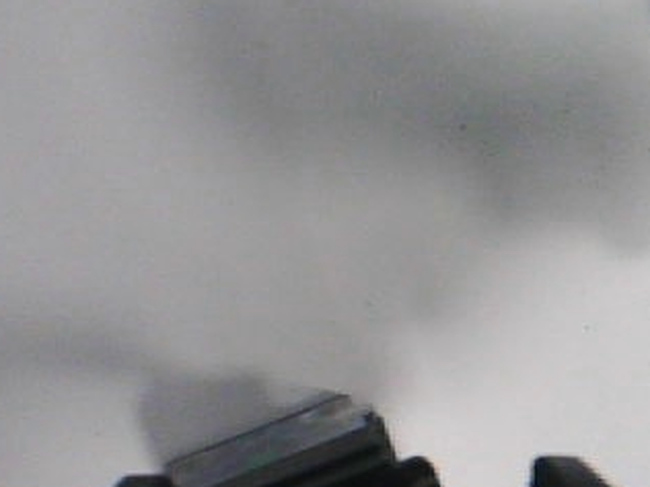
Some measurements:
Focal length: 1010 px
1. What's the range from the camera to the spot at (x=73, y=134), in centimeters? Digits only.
16.8
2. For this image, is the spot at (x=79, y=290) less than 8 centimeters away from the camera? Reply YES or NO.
NO.
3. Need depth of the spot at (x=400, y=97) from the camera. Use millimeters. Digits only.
172
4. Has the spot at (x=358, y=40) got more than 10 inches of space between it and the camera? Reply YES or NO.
NO.
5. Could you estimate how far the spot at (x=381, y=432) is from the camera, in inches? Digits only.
5.2
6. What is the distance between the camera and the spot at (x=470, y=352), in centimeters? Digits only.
17.4
